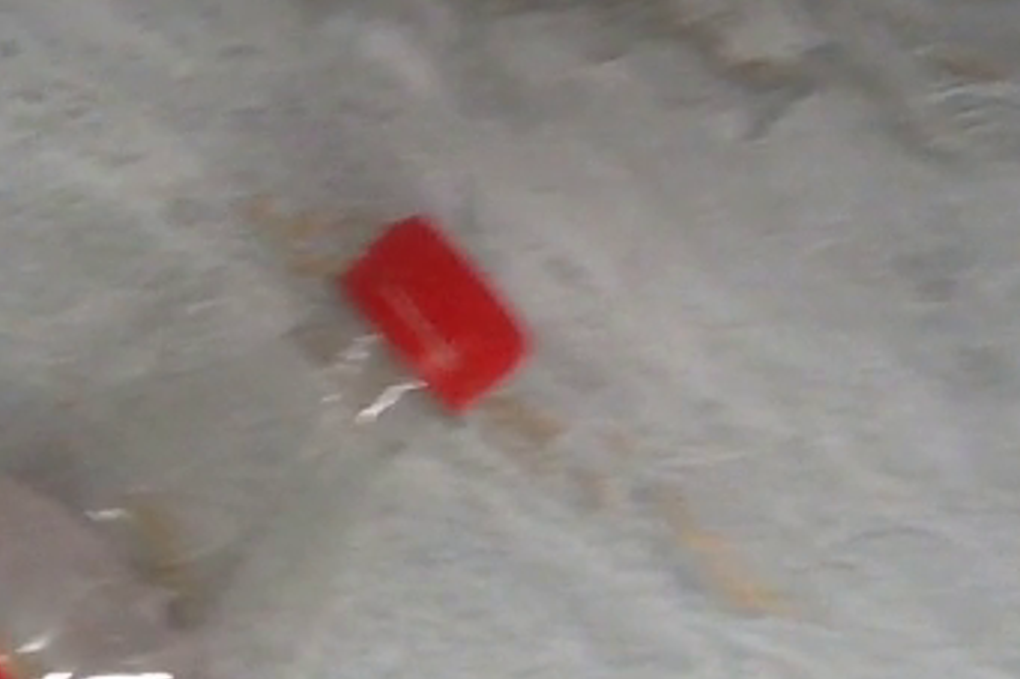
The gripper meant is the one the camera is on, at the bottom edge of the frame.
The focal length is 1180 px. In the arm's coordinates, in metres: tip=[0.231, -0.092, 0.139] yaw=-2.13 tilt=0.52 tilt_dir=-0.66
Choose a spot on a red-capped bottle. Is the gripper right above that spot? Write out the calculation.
Red-capped bottle: at (91, 620)
Going straight down, the gripper lands at: (410, 465)
Error right in the image ≈ -0.047 m
Error up in the image ≈ -0.016 m
Image right, in the arm's axes = (cos(yaw), sin(yaw)) = (cos(-2.13), sin(-2.13)) = (-0.531, -0.848)
Image up, in the arm's axes = (-sin(yaw), cos(yaw)) = (0.848, -0.531)
Move = error right × image right + error up × image up = -0.047 × (-0.531, -0.848) + (-0.016) × (0.848, -0.531) = (0.011, 0.048) m
New position = tip + move = (0.231, -0.092) + (0.011, 0.048) = (0.242, -0.044) m
Length of the move = √(0.011² + 0.048²) = 0.049 m
Lined up (within 0.02 m)? 0.049 ≥ 0.02, so no
